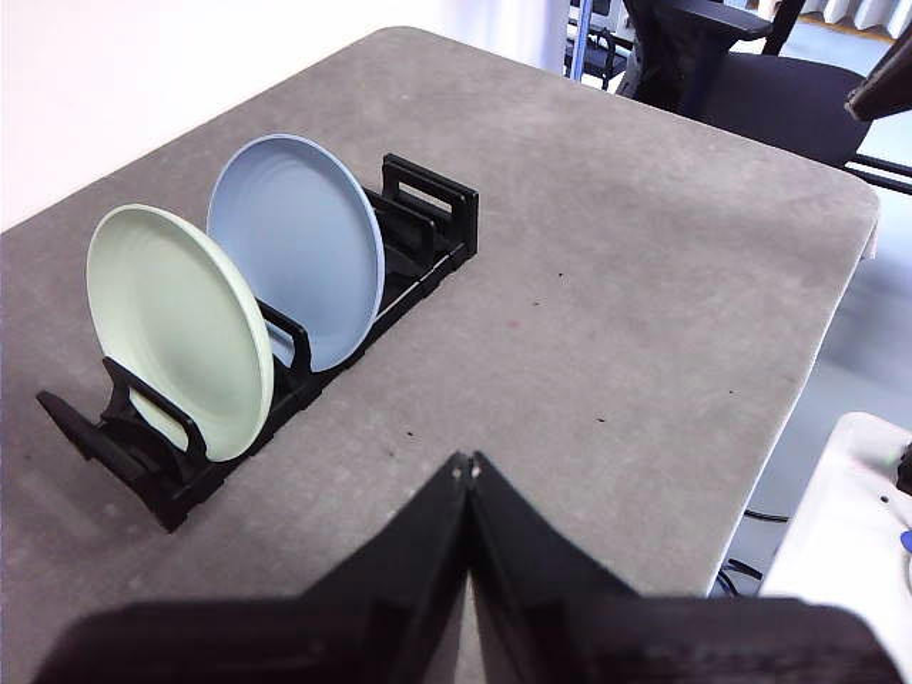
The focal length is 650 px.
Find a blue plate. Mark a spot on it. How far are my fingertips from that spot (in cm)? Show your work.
Where the fingertips would meet: at (466, 473), depth: about 13.3 cm
Blue plate: at (301, 250), depth: about 56.6 cm
Ahead = object depth - fingertip depth = 56.6 - 13.3 = 43.3 cm
Right of the fingertips: about -14.5 cm
Down from the fingertips: about -10.8 cm
Total distance = sqrt(ahead^2 + right^2 + down^2) = sqrt(43.3^2 + (-14.5)^2 + (-10.8)^2) = 46.9 cm
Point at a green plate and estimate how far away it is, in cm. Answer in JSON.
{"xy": [178, 328], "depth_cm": 51.2}
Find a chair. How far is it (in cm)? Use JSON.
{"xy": [755, 86], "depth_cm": 154.7}
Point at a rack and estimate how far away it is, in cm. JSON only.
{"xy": [158, 462], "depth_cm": 49.7}
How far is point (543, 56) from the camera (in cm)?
155.1
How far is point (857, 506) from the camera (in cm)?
51.0
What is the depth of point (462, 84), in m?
0.940
